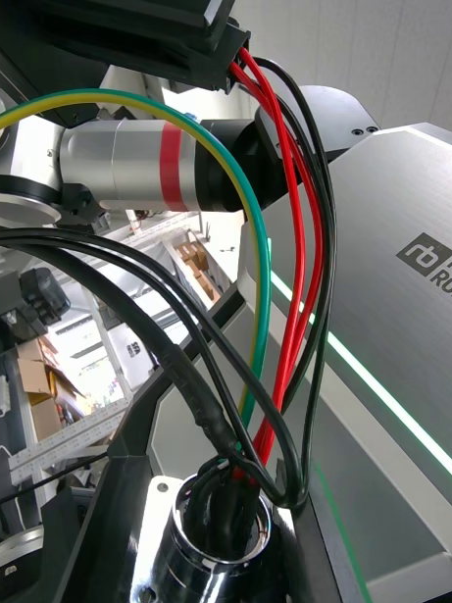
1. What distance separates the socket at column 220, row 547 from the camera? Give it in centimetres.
~8.6 cm
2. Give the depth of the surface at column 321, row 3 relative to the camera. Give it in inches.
~103.8 in
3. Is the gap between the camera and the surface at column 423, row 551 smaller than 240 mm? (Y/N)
Y
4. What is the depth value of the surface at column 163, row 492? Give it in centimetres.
~9.9 cm
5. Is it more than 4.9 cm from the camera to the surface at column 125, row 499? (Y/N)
Y
